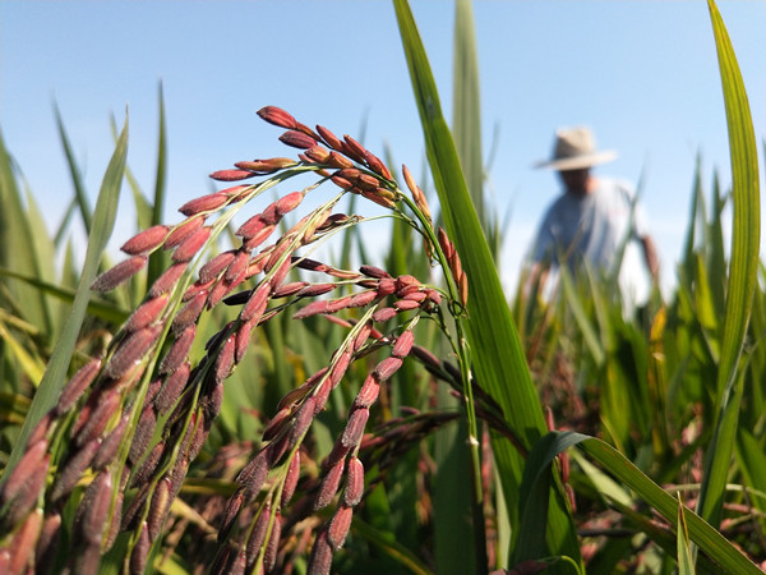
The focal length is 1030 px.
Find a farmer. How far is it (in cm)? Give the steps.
Position in the image: (591, 217)
Endpoints: (561, 129), (628, 300)
Size in the image = sqrt((628 - 561)^2 + (300 - 129)^2) = 184 px
Actual size: about 76.1 cm
Distance = focal length * actual size / size in the image = 1030 * 76.1 / 184 = 426.0 cm
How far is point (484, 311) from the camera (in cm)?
137.3
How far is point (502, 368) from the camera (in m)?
1.372
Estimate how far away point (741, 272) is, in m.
1.365
